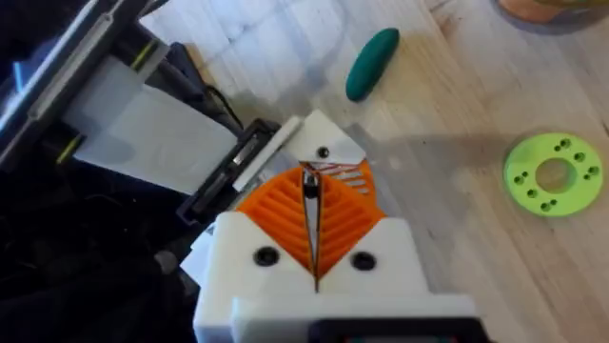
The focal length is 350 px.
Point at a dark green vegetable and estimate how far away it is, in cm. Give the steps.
Pixel: (370, 62)
Opposite edges: (351, 100), (390, 27)
Apparent span = √((390 − 351)² + (100 − 27)²) = 83 px
Real span ≈ 8.9 cm
Distance from the camera = focal length × real span ÷ apparent span = 350 × 8.9 ÷ 83 = 37.5 cm
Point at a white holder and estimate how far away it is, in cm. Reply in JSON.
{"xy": [319, 143], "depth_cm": 25.8}
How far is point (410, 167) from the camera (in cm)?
41.5
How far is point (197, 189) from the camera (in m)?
0.260
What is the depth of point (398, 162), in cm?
41.8
